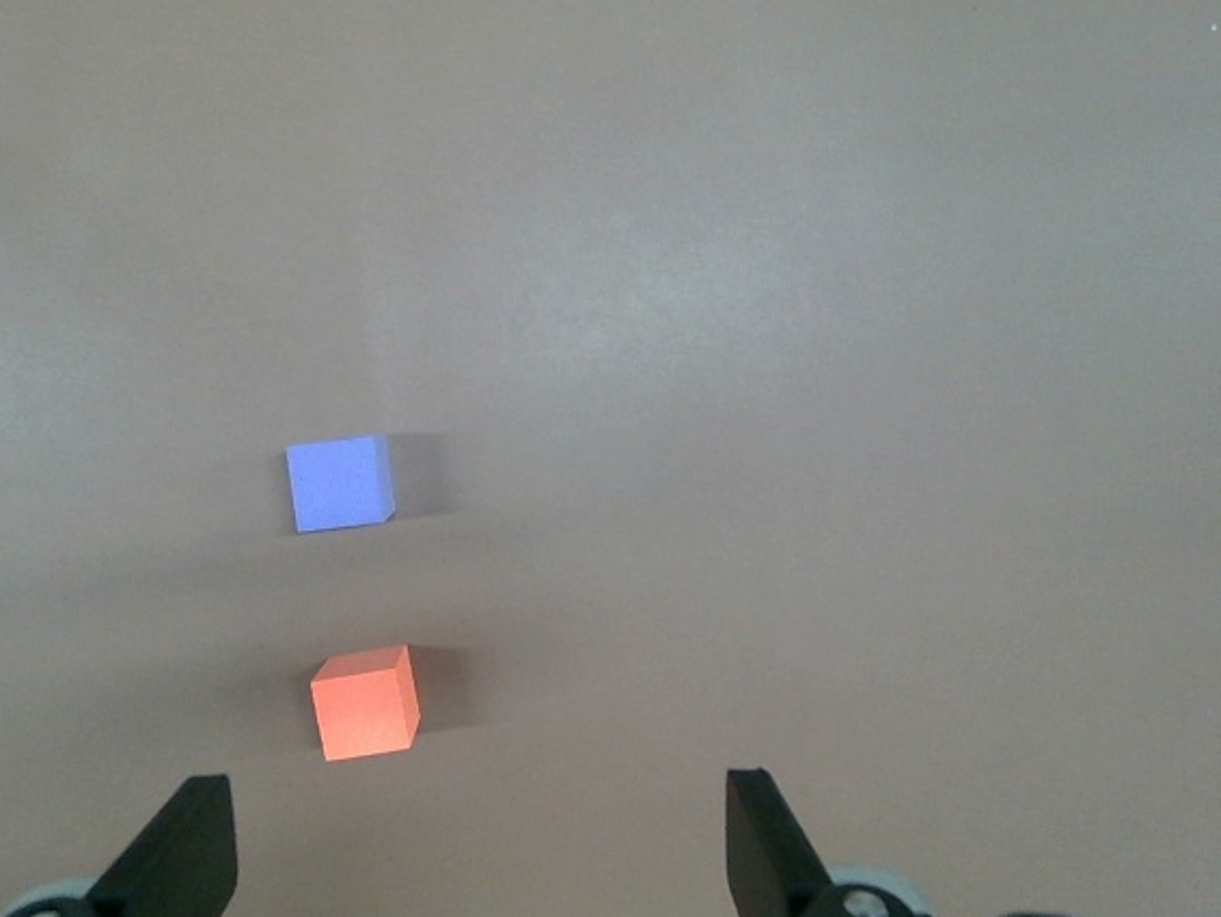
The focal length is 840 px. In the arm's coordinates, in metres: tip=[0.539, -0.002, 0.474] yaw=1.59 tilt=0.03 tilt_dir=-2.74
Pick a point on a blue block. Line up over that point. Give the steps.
Blue block: pixel (341, 477)
Spot straight below the gripper: (522, 503)
Gap right in the picture: about -0.123 m
Gap up in the picture: about 0.026 m
Picture right, in the arm's axes = (cos(yaw), sin(yaw)) = (cos(1.59), sin(1.59)) = (-0.019, 1.000)
Picture up, in the arm's axes = (-sin(yaw), cos(yaw)) = (-1.000, -0.019)
Move = gap right * picture right + gap up * picture up = -0.123 * (-0.019, 1.000) + 0.026 * (-1.000, -0.019) = (-0.024, -0.123) m
New position = tip + move = (0.539, -0.002) + (-0.024, -0.123) = (0.515, -0.125) m
Length of the move = sqrt((-0.024)^2 + (-0.123)^2) = 0.125 m
Lined up before the move (within 0.02 m)? 0.125 >= 0.02, so no
